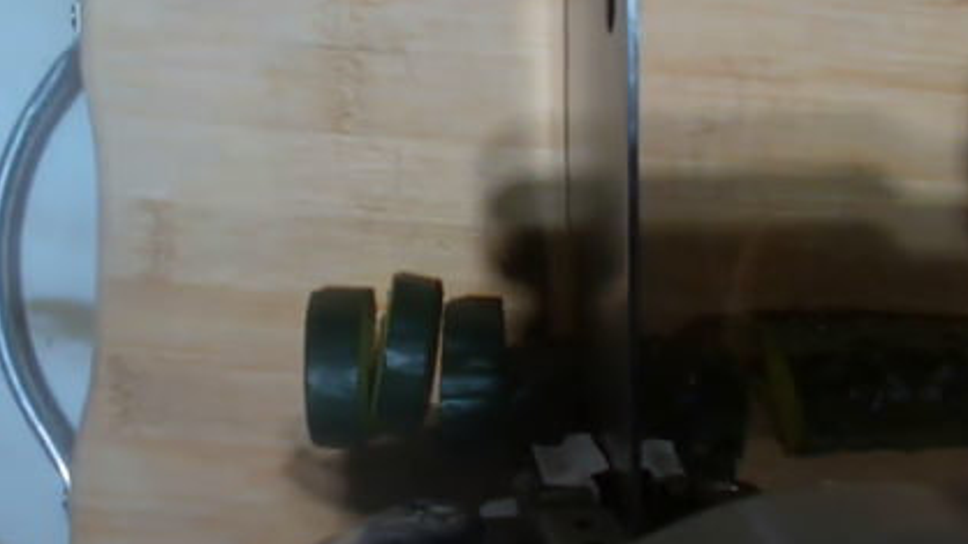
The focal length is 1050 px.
Operator: Wider than 30 mm? I mean the cucumber located at (341, 306).
Robot: Nope.
Operator: How long would the cucumber located at (341, 306) be if I held it up to a ruler?
Robot: Approx. 36 mm.
Operator: Guess how far the cucumber located at (341, 306) is from the lens.
Robot: Approx. 234 mm.
